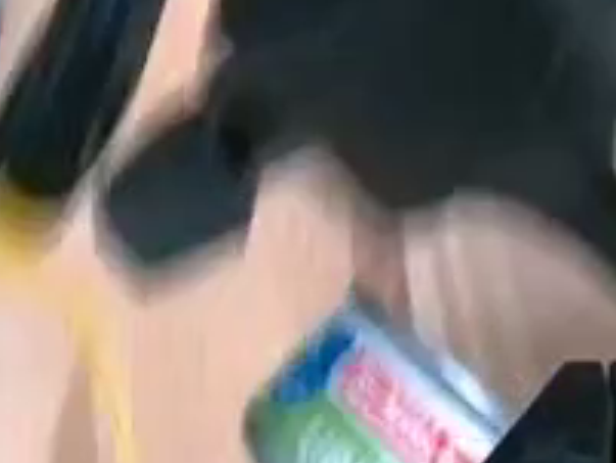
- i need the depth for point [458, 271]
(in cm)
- Approximately 26.6 cm.
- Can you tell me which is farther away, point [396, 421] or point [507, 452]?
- Point [396, 421].
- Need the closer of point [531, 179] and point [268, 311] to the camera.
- Point [531, 179].
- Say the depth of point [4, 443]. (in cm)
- Approximately 31.5 cm.
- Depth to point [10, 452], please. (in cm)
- Approximately 31.2 cm.
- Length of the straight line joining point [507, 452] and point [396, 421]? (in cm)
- Approximately 7.8 cm.
